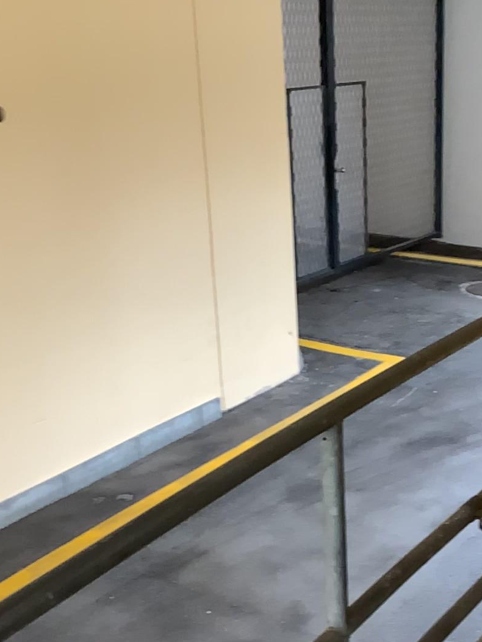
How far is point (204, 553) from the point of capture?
4934 millimetres

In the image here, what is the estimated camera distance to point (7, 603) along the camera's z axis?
3.78ft

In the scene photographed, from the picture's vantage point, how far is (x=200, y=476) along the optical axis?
4.81ft

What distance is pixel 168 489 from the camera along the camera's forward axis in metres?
1.39

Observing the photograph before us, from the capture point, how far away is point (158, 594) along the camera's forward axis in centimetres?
452

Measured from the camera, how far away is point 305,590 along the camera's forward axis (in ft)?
14.9
